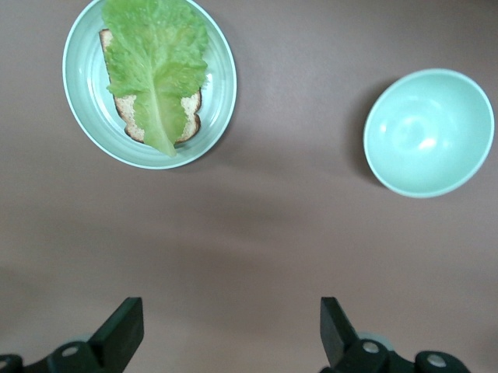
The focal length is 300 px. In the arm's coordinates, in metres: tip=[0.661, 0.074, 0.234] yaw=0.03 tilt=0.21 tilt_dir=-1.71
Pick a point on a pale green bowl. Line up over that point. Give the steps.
Pale green bowl: pixel (429, 127)
Where the gripper would land: (249, 184)
Gap right in the picture ~ 0.216 m
Gap up in the picture ~ 0.072 m
Picture right, in the arm's axes = (cos(yaw), sin(yaw)) = (cos(0.03), sin(0.03)) = (1.000, 0.030)
Picture up, in the arm's axes = (-sin(yaw), cos(yaw)) = (-0.030, 1.000)
Move = gap right * picture right + gap up * picture up = 0.216 * (1.000, 0.030) + 0.072 * (-0.030, 1.000) = (0.214, 0.078) m
Target = tip + move = (0.661, 0.074) + (0.214, 0.078) = (0.875, 0.152) m
Length of the move = sqrt(0.214**2 + 0.078**2) = 0.228 m
Already lined up (within 0.02 m)? 0.228 >= 0.02, so no
